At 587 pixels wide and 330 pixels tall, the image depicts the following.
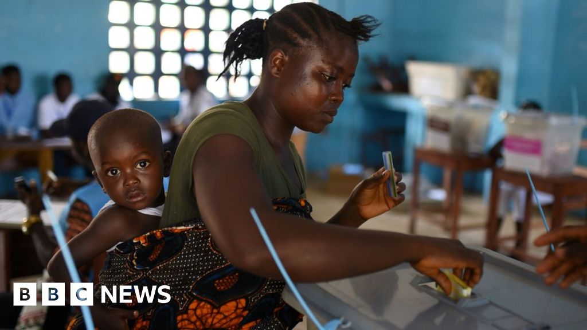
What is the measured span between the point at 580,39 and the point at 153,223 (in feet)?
16.6

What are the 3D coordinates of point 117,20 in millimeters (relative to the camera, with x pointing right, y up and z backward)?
(-1760, 1444, -6281)

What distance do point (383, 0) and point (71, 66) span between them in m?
3.61

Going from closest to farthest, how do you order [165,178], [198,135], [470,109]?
[198,135] → [165,178] → [470,109]

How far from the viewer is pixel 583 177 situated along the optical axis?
12.5 ft

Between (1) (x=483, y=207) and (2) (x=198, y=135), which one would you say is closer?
(2) (x=198, y=135)

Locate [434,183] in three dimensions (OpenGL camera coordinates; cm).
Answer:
(159, -20, -707)

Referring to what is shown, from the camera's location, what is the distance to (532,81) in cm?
570

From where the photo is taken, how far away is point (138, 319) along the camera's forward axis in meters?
1.11

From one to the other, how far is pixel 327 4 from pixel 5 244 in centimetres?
517

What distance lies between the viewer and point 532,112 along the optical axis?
3912 mm

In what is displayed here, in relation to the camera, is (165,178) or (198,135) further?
(165,178)

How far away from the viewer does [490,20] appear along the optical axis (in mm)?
6277

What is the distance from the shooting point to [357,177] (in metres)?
6.48

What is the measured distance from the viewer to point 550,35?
18.6 ft

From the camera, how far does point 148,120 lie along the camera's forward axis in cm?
136

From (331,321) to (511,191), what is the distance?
3992 mm

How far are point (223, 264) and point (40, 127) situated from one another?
5.21m

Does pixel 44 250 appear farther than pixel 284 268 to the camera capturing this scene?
Yes

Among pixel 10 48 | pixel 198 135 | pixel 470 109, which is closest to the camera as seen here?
pixel 198 135

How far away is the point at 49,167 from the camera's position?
4.83 m

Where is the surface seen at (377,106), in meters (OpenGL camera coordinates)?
(0.99, 0.69, -7.38)

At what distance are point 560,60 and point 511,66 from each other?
423mm
